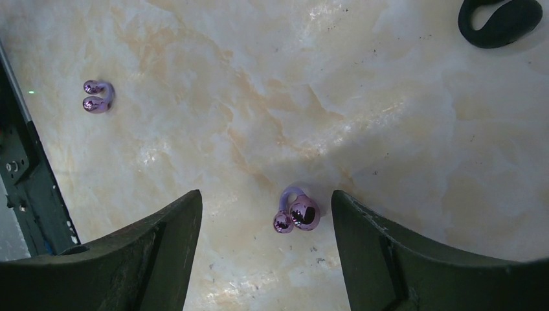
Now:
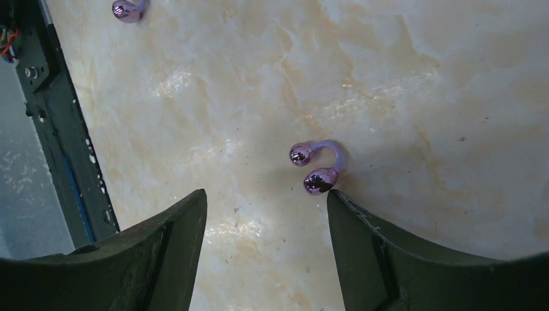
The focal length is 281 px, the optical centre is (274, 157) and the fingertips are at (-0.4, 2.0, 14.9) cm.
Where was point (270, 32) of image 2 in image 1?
[215, 108]
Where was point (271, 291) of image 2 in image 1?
out of view
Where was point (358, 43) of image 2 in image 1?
[282, 108]
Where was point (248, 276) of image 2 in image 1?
out of view
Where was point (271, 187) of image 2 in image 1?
[237, 239]
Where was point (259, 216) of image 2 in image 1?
[231, 268]
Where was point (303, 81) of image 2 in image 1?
[247, 143]
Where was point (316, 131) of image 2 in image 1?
[264, 183]
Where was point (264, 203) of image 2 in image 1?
[234, 255]
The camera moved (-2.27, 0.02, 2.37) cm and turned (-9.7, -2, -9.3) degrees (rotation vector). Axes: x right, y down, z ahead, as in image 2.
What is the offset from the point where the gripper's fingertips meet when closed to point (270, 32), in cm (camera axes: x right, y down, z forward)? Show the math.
In image 1: (215, 108)
Lens distortion: small
Corrected for the turn = (215, 108) rotated by (9.7, 2, 9.3) degrees = (236, 49)
Parallax in x = 236 − 270 = -34 px
Pixels from centre = 236 − 274 = -38 px
Depth = (focal length × move right − pixels from centre × move ahead) ÷ parallax = (281 × (-2.27) − (-38) × 2.37) ÷ (-34) = (-637.87 − (-90.06)) ÷ (-34) = -547.81 ÷ (-34) = 16.1 cm
Right of the camera = (x − centre x) × depth ÷ focal length = (270 − 274) × 16.1 ÷ 281 = -0.2 cm
Down from the camera = (y − centre y) × depth ÷ focal length = (32 − 157) × 16.1 ÷ 281 = -7.2 cm
Offset = (right, down, depth) − fingertips = (-0.2, -7.2, 16.1) − (-0.4, 2.0, 14.9) = (0.2, -9.2, 1.2) cm
Would the fingertips close on that exact spot? no
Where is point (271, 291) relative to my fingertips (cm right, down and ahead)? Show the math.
In image 1: out of view, so can't triangulate
Depth by eye ≈ 19.3 cm
Right of the camera = (x − centre x) × depth ÷ focal length = (271 − 274) × 19.3 ÷ 281 = -0.2 cm
Down from the camera = (y − centre y) × depth ÷ focal length = (291 − 157) × 19.3 ÷ 281 = 9.2 cm
Offset = (right, down, depth) − fingertips = (-0.2, 9.2, 19.3) − (-0.4, 2.0, 14.9) = (0.2, 7.2, 4.4) cm
Would the fingertips close on that exact spot? no
